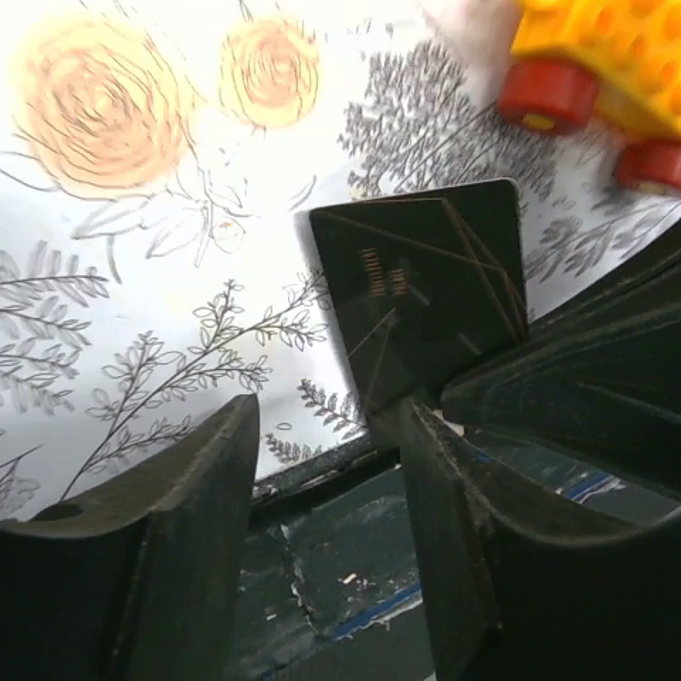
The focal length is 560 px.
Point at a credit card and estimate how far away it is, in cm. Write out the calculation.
Position in the image: (423, 284)
Endpoints: (406, 195), (437, 396)
Size in the image = √((437 − 406)² + (396 − 195)²) = 203 px
True size ≈ 6.1 cm
Depth = focal length × true size ÷ size in the image = 560 × 6.1 ÷ 203 = 16.8 cm
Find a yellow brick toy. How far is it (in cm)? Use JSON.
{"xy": [643, 73], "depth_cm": 15.8}
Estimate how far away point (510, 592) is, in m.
0.063
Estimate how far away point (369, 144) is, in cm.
15.9
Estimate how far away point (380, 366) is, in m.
0.173
